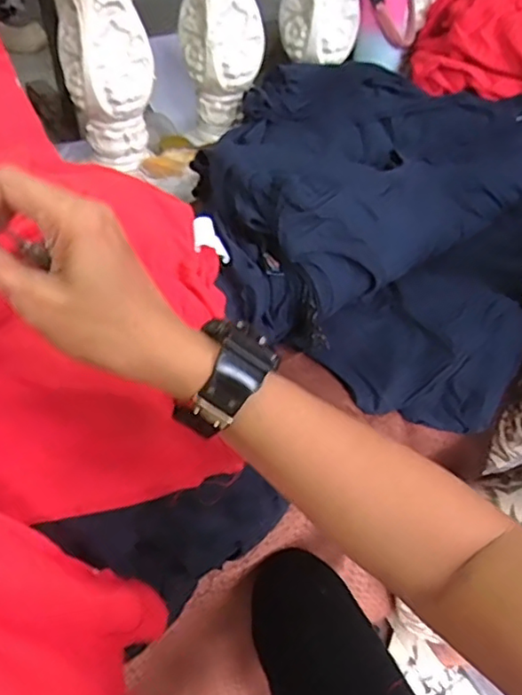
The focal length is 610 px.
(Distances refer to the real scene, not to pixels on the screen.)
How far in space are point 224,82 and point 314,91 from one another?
0.500 ft

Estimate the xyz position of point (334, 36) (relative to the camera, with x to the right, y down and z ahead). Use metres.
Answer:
(0.132, -0.558, 1.073)

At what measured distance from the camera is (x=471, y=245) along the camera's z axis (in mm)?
882

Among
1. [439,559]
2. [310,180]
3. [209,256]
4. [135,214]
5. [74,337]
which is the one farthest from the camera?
[310,180]

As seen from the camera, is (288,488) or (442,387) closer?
(288,488)

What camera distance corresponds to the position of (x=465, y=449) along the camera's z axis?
2.953ft

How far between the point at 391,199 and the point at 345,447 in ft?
1.435

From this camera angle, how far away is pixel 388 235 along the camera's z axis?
0.691 m

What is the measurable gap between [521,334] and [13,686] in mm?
610

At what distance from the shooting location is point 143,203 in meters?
0.557

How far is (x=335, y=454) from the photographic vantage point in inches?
13.17

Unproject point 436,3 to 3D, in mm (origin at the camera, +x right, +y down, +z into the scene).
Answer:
(335, -658, 1136)

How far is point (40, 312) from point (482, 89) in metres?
1.009

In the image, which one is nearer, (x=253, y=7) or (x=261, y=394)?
(x=261, y=394)

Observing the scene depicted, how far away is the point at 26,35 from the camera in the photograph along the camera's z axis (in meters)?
1.822

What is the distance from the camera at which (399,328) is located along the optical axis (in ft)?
2.274

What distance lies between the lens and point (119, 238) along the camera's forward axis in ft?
1.035

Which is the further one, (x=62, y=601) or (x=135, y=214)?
(x=135, y=214)

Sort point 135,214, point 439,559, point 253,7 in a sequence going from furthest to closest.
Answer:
point 253,7 > point 135,214 > point 439,559

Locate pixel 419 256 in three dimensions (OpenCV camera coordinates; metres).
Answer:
(0.202, -0.116, 0.764)

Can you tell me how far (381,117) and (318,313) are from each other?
0.483m

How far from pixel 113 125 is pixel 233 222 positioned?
40.7 centimetres

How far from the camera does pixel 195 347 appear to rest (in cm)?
32.1
